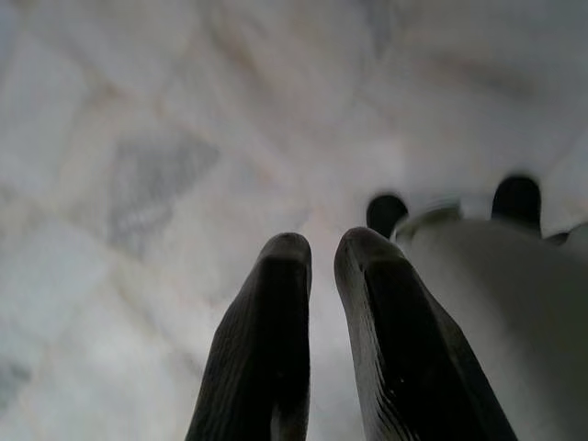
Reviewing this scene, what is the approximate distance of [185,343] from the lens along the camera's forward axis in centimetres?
68.2

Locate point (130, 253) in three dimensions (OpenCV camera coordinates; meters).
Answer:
(-0.302, 0.058, 0.673)

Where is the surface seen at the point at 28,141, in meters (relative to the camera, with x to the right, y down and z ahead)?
(-0.518, -0.155, 0.717)

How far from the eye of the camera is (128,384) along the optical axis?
2.336 ft

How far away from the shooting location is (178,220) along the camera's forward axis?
2.151 feet

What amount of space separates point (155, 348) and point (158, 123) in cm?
40.8

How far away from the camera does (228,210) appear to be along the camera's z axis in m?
0.644

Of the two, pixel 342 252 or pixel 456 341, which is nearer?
pixel 456 341

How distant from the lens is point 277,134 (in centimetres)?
62.0

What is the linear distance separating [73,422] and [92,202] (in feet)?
1.493

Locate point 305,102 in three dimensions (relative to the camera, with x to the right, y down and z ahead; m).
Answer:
(0.014, -0.193, 0.609)

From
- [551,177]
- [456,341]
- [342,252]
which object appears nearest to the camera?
[456,341]

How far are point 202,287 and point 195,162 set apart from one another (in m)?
0.220

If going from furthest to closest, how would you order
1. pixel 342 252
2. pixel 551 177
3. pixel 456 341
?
pixel 551 177 > pixel 342 252 > pixel 456 341

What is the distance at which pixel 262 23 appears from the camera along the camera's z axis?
1.981 ft

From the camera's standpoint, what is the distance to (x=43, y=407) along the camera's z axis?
2.498ft

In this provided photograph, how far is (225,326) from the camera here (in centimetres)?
7.7

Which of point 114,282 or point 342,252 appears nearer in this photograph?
point 342,252

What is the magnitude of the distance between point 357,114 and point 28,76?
0.672 m

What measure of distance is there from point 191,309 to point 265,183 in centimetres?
26.4

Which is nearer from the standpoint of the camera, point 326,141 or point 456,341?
point 456,341

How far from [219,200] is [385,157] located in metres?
0.288

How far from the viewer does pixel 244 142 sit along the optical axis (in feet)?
2.057
